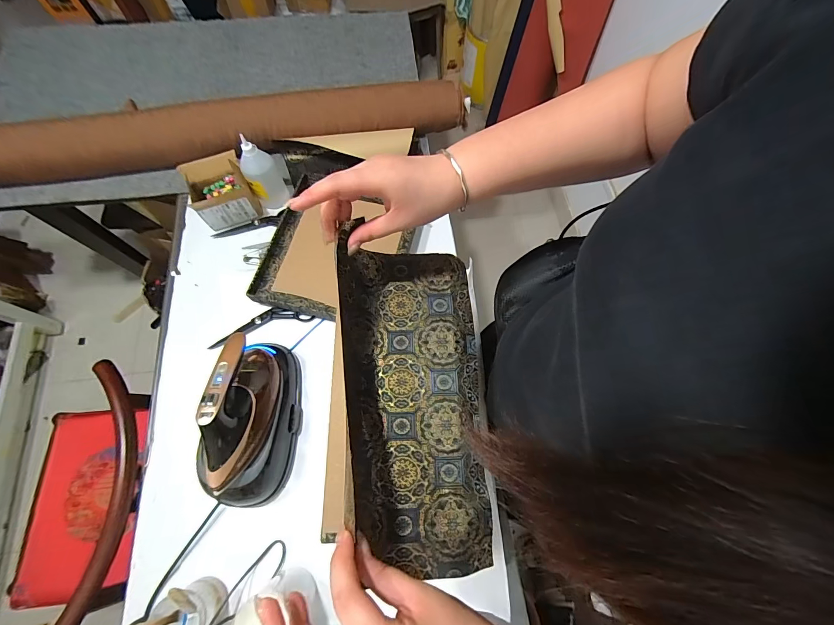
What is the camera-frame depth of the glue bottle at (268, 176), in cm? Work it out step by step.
Edge pixels: (239, 135), (282, 207)
Real size parallel to the image plane ≈ 20.1 cm
Size in pixels = √((282 - 239)² + (207 - 135)²) = 84 px
Focal length ≈ 350 px
Distance = focal length · real size / size in pixels = 350 · 20.1 / 84 = 83.8 cm
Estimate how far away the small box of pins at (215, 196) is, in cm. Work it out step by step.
Edge pixels: (209, 156), (234, 229)
Real size parallel to the image plane ≈ 18.4 cm
Size in pixels = √((234 - 209)² + (229 - 156)²) = 77 px
Distance = focal length · real size / size in pixels = 350 · 18.4 / 77 = 83.6 cm
